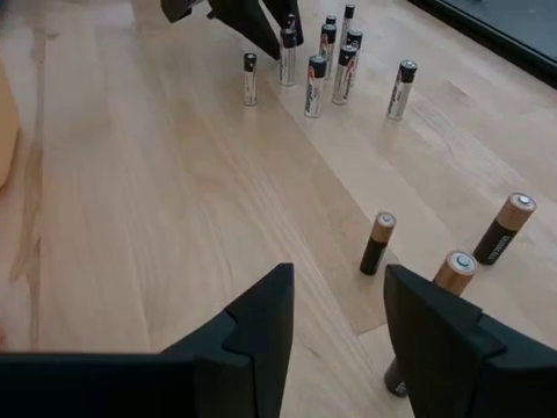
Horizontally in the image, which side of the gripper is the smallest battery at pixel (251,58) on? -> Left
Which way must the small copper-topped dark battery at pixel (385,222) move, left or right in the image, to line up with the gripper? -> Left
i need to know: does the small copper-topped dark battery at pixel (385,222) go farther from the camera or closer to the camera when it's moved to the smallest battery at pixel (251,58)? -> Farther
